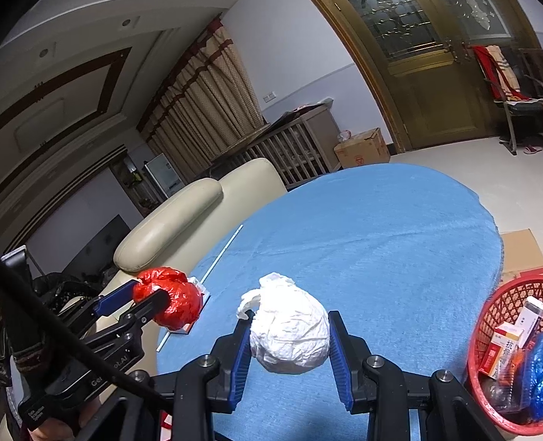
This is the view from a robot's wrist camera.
Judging by depth only, is the surface at (330,77) nearer to the viewer than the crumpled white bag at (290,328)? (Y/N)
N

Is the camera closer to the surface at (190,158) than to the wooden double door at (430,78)? (Y/N)
N

The surface at (458,111) is how far from the camera? Tell me briefly.
Somewhere near 170 cm.

Tell me the distance from the viewpoint to the brown cardboard box at (362,147). Answer in a sentence.
It's 212 cm away.

In this picture, how far from the camera is the surface at (188,246)? Answer in a sentence.
Its depth is about 86 cm.

I'm trying to figure out if the surface at (401,98) or the surface at (110,150) is closer to the camera. Which? Answer in a sentence.
The surface at (401,98) sits closer.

How far is it from the brown cardboard box at (362,147) over to the wooden double door at (430,78)? Answer in a sentence.
It's about 114 cm.

